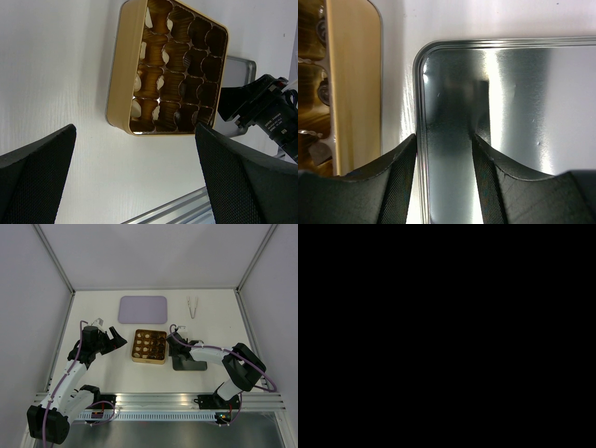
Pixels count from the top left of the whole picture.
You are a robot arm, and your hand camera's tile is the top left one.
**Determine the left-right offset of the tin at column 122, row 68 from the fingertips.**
0.015 meters to the left

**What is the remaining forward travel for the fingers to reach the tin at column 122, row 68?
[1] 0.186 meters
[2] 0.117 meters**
2

